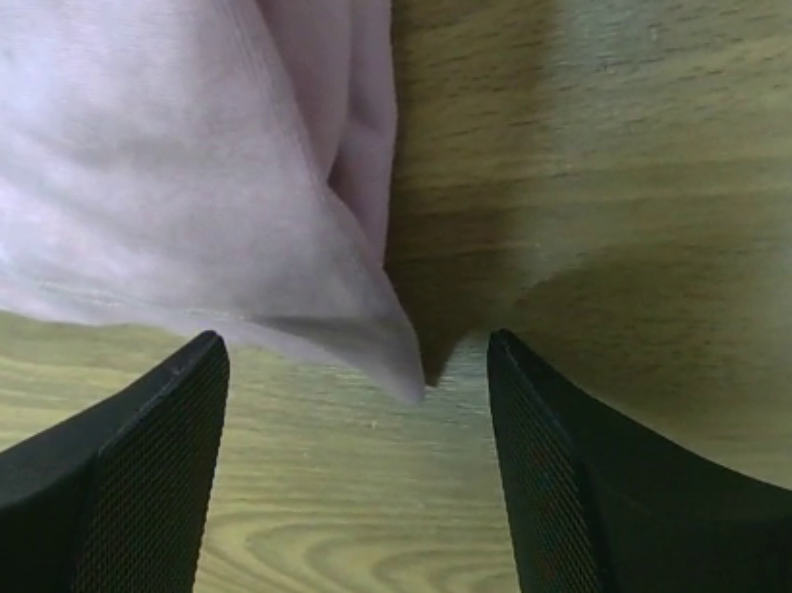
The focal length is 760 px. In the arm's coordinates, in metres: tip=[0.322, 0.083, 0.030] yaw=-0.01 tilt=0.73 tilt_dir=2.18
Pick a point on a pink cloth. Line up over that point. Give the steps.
Pink cloth: at (76, 41)
Going straight down, the gripper lands at: (353, 347)
Gap right in the image ≈ -0.020 m
Gap up in the image ≈ 0.060 m
Image right, in the arm's axes = (cos(yaw), sin(yaw)) = (cos(-0.01), sin(-0.01)) = (1.000, -0.010)
Image up, in the arm's axes = (-sin(yaw), cos(yaw)) = (0.010, 1.000)
Move = gap right × image right + gap up × image up = -0.020 × (1.000, -0.010) + 0.060 × (0.010, 1.000) = (-0.019, 0.060) m
Target = tip + move = (0.322, 0.083) + (-0.019, 0.060) = (0.303, 0.143) m
Distance to move = √((-0.019)² + 0.060²) = 0.063 m
Lined up already (within 0.02 m)? 0.063 ≥ 0.02, so no
